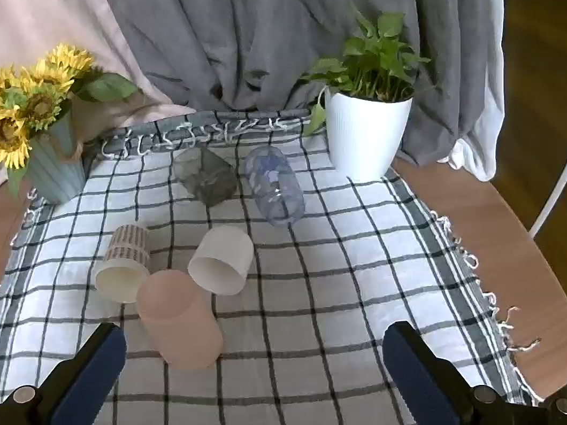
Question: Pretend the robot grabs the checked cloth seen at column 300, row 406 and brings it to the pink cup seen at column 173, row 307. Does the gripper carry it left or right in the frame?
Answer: left

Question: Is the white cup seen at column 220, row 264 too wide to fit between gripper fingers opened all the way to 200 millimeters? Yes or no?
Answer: no

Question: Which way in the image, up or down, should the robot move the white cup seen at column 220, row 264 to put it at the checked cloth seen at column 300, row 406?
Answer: down

